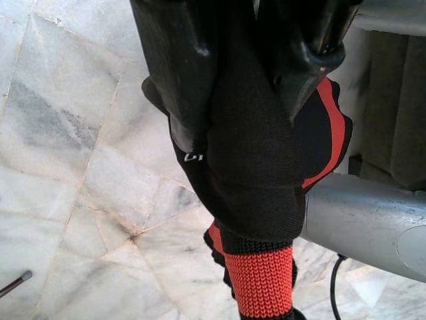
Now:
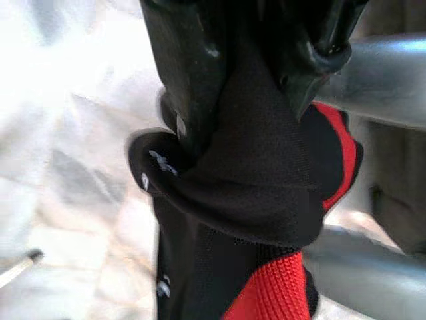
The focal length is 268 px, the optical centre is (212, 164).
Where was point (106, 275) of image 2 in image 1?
[73, 226]
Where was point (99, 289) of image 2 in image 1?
[65, 241]
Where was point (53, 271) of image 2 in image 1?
[13, 218]
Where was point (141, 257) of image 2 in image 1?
[111, 209]
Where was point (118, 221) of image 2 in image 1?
[87, 169]
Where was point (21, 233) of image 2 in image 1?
out of view
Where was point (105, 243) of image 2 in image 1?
[73, 192]
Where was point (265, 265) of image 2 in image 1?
on the gripper
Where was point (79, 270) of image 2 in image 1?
[43, 219]
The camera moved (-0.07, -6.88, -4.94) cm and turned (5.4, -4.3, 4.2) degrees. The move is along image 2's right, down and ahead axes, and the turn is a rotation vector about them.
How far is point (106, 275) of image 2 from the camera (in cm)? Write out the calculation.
Same point in image 1: (73, 226)
Lens distortion: small
With the camera's turn undone = (73, 226) rotated by (-5.4, 4.3, -4.2) degrees = (100, 260)
Disparity in y = 260 - 275 = -15 px
Pixels from centre = 260 - 164 = 96 px
Depth = (focal length * move down - pixels from centre * move ahead) / disparity = (268 * (-6.88) - 96 * (-4.94)) / (-15) = (-1843.84 - (-474.24)) / (-15) = -1369.6 / (-15) = 91.3 cm
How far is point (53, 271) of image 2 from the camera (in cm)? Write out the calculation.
Same point in image 1: (13, 218)
Lens distortion: small
With the camera's turn undone = (13, 218) rotated by (-5.4, 4.3, -4.2) degrees = (43, 255)
Disparity in y = 255 - 271 = -16 px
Pixels from centre = 255 - 164 = 91 px
Depth = (focal length * move down - pixels from centre * move ahead) / disparity = (268 * (-6.88) - 91 * (-4.94)) / (-16) = (-1843.84 - (-449.54)) / (-16) = -1394.3 / (-16) = 87.1 cm
